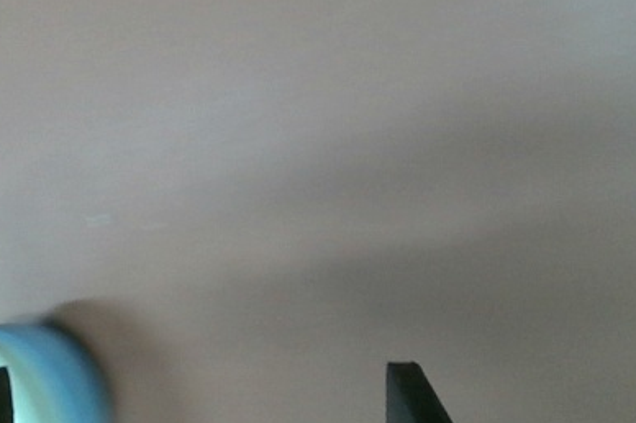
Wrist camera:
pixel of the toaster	No toaster in this image.
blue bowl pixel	(61, 413)
